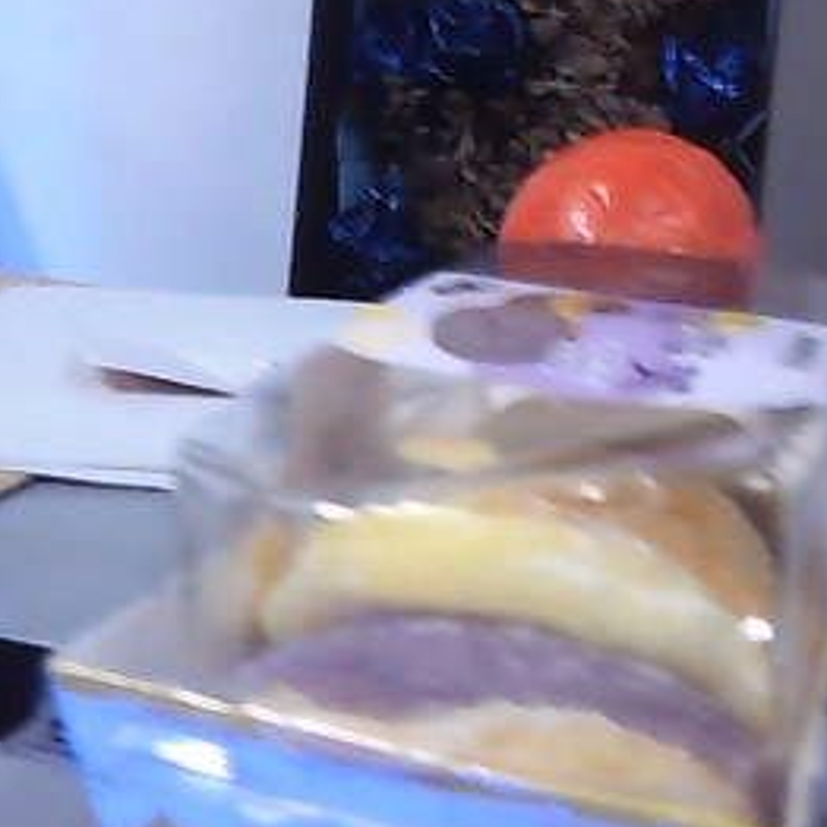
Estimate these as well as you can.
Q: If I'm looking through this camera, how far away is the orange ball? (in centimetres)
A: About 39.2 centimetres
